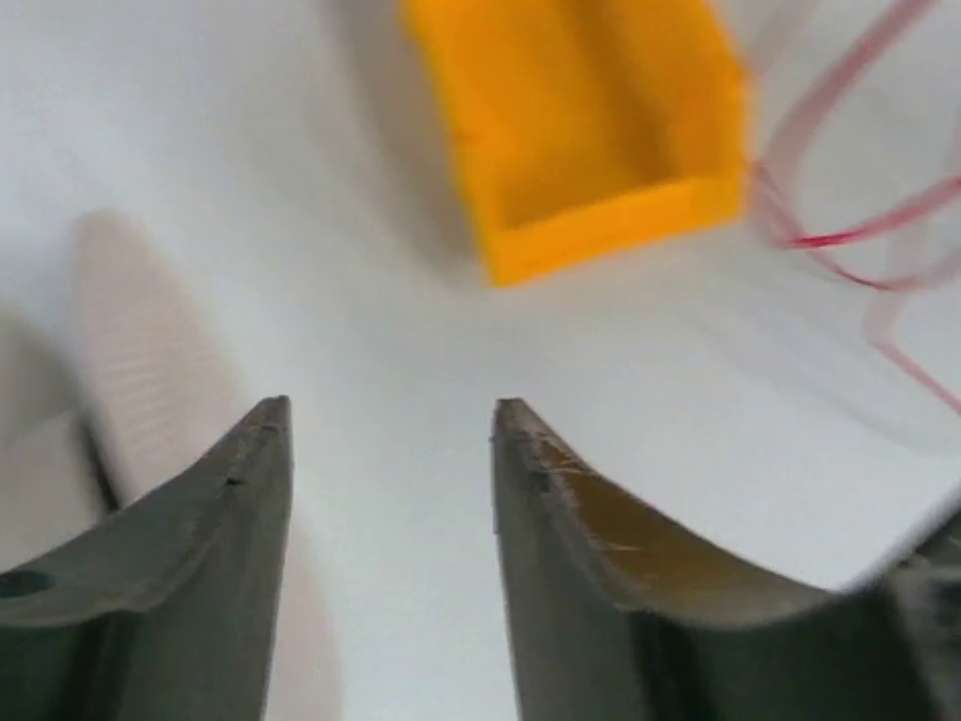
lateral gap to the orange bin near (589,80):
Right: 0.096 meters.
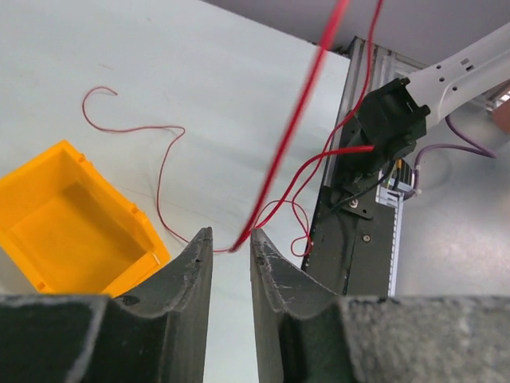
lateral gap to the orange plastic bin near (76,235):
Left: 0.192 meters.
